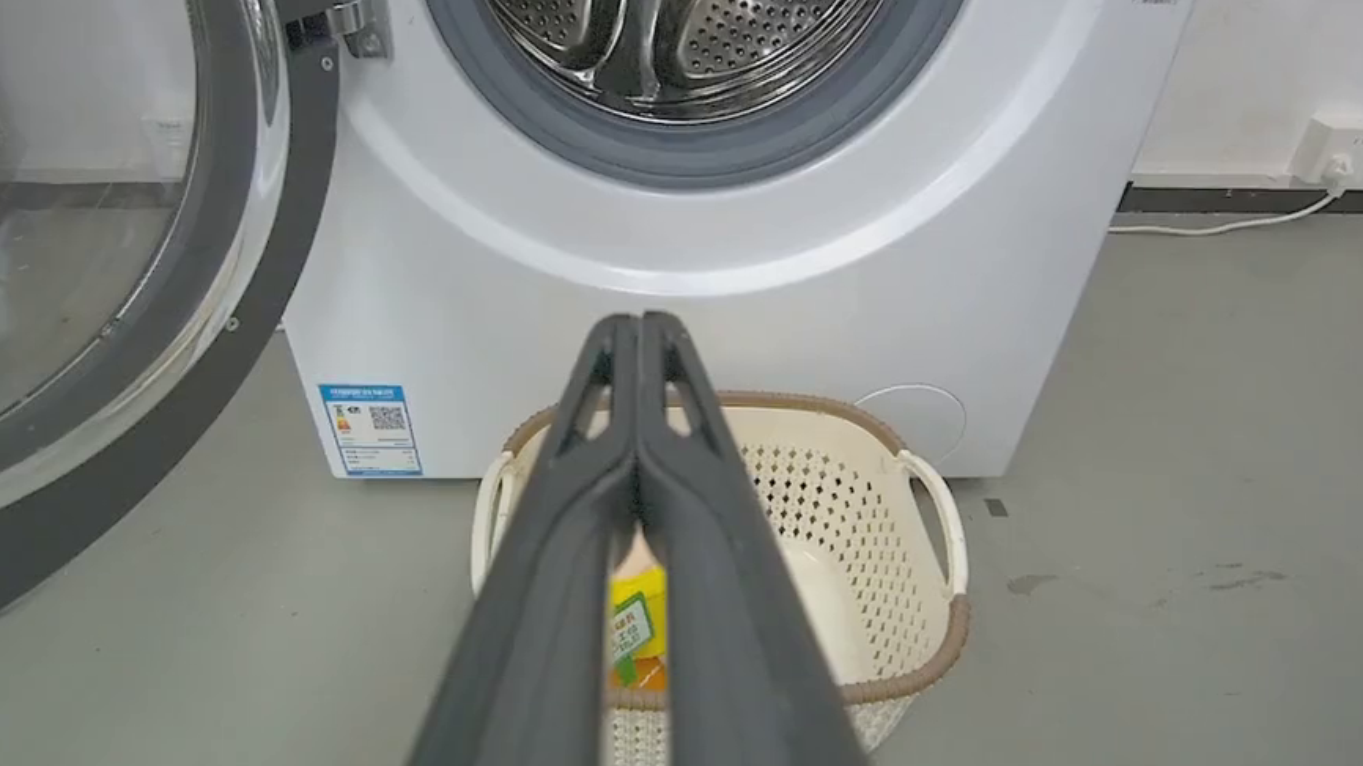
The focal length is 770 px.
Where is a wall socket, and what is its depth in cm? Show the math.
Location: (1346, 132)
Edge pixels: (1321, 186), (1354, 112)
Size in the image = sqrt((1354 - 1321)^2 + (186 - 112)^2) = 81 px
Real size: about 11.0 cm
Distance from the camera = focal length * real size / size in the image = 770 * 11.0 / 81 = 104.6 cm
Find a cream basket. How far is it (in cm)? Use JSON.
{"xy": [828, 458], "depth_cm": 61.4}
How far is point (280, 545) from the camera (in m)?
0.658
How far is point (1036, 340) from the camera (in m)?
0.608
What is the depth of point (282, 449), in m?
0.745
